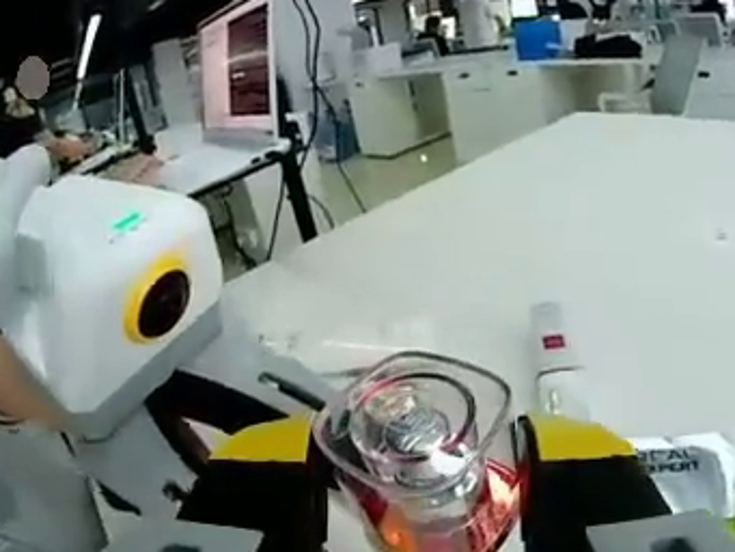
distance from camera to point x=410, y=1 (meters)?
4.46 m
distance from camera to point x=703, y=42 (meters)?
1.29 m
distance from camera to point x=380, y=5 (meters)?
4.56 m
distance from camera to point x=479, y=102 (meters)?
2.68 m
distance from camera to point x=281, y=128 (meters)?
0.64 m
